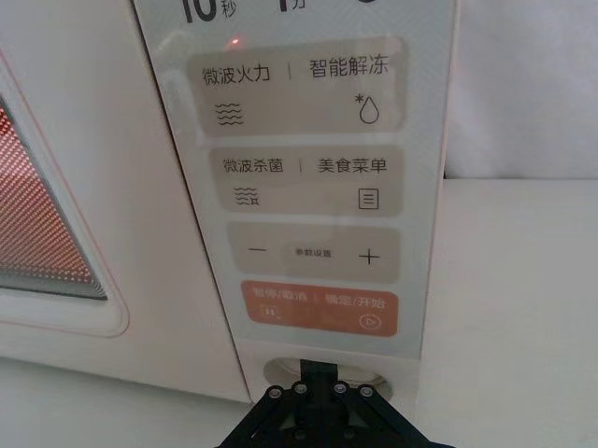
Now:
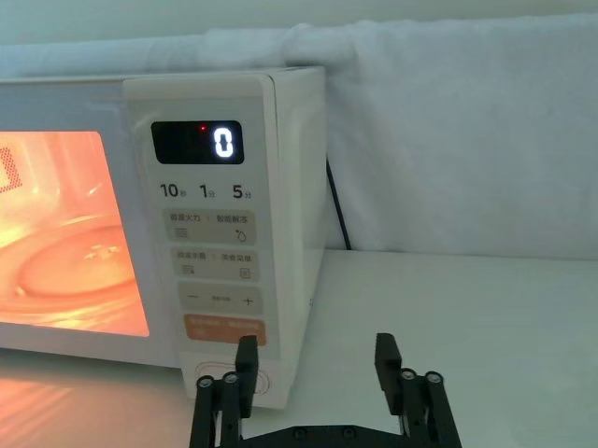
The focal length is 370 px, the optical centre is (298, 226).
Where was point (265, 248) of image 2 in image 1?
[424, 138]
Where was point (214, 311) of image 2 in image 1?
[299, 275]
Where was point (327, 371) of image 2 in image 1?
[458, 355]
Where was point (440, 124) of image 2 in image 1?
out of view
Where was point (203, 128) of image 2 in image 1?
out of view
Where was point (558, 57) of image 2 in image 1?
out of view
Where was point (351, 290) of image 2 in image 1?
[463, 232]
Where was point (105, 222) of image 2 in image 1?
hidden
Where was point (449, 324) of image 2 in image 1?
out of view
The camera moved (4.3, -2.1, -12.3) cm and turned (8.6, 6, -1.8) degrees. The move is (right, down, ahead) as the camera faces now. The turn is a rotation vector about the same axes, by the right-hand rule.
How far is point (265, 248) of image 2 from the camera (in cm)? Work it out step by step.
Match in image 1: (424, 138)
Lens distortion: small
Without the rotation = (424, 138) rotated by (-8.6, -6, 1.8) degrees = (381, 200)
Shift in x = 381 − 265 = 116 px
Pixels from centre = 381 − 298 = 83 px
Depth = (focal length × move right − pixels from centre × move ahead) ÷ shift = (370 × 4.3 − 83 × (-12.3)) ÷ 116 = (1591 − (-1020.9)) ÷ 116 = 2611.9 ÷ 116 = 22.5 cm
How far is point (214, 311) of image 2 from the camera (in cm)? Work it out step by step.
Match in image 1: (299, 275)
Lens distortion: small
Without the rotation = (299, 275) rotated by (-8.6, -6, 1.8) degrees = (257, 333)
Shift in x = 257 − 214 = 43 px
Pixels from centre = 257 − 298 = -41 px
Depth = (focal length × move right − pixels from centre × move ahead) ÷ shift = (370 × 4.3 − (-41) × (-12.3)) ÷ 43 = (1591 − 504.3) ÷ 43 = 1086.7 ÷ 43 = 25.3 cm
